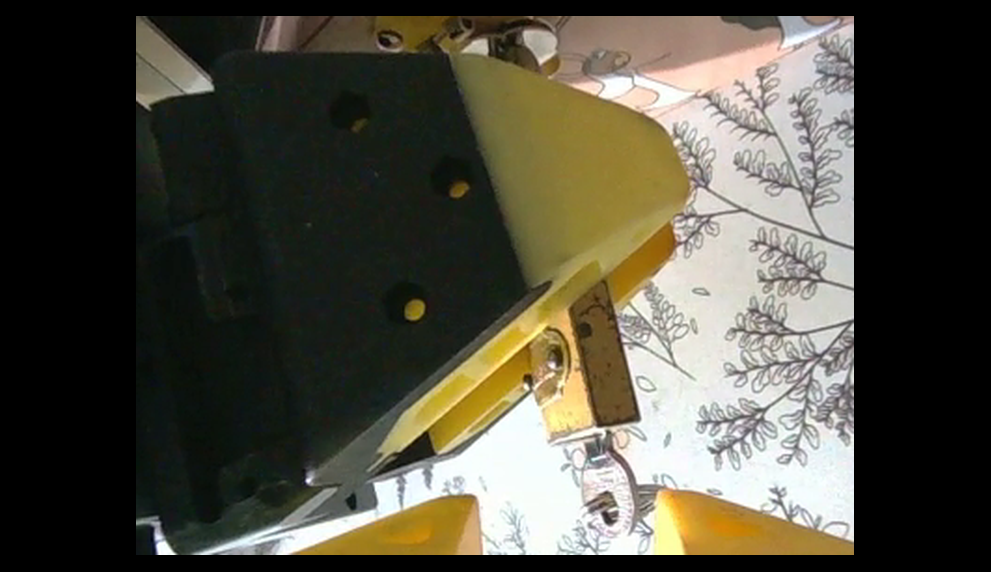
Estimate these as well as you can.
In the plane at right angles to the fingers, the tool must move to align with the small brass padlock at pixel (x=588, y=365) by 0.1 inches right and 0.3 inches up.
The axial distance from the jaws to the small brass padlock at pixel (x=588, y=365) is 1.0 inches.
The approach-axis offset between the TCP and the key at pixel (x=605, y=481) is 2.9 inches.
